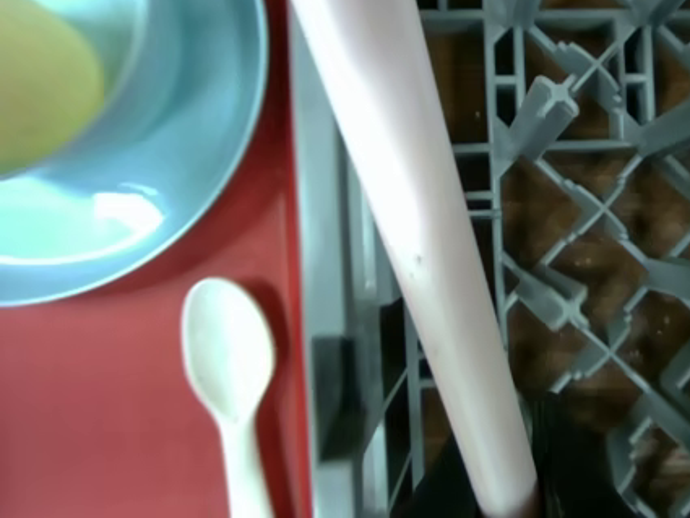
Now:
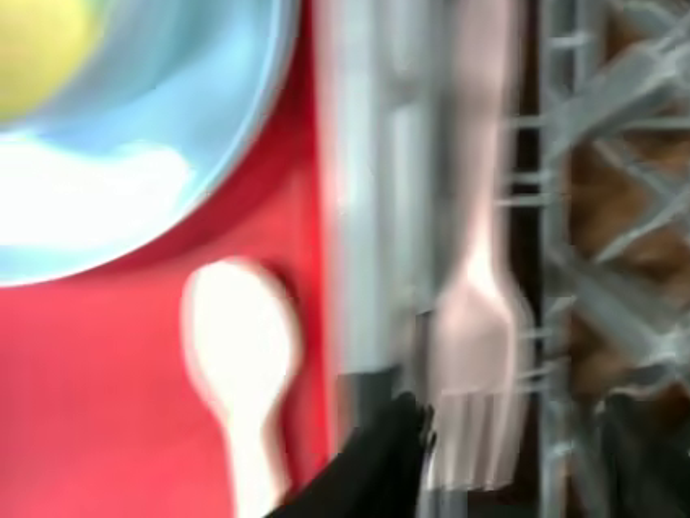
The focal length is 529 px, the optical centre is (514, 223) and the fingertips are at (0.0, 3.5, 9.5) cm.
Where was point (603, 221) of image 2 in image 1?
[548, 230]
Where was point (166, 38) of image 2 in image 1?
[165, 94]
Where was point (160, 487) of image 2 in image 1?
[156, 492]
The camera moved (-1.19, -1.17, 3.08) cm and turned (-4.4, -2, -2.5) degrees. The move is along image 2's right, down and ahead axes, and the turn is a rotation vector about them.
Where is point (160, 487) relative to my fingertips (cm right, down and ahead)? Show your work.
Match in image 1: (156, 492)
Lens distortion: small
With the camera's turn undone = (156, 492) rotated by (4.4, 2, 2.5) degrees = (184, 423)
Disparity in y = 423 - 487 = -64 px
Pixels from centre = 423 - 223 = 200 px
Depth = (focal length * move down - pixels from centre * move ahead) / disparity = (529 * (-1.17) - 200 * 3.08) / (-64) = (-618.93 - 616) / (-64) = -1234.93 / (-64) = 19.3 cm
Right of the camera: about -13.1 cm
Down from the camera: about 9.7 cm
Offset = (right, down, depth) - fingertips = (-13.1, 9.7, 19.3) - (0.0, 3.5, 9.5) = (-13.1, 6.2, 9.8) cm
Between the fingers? no
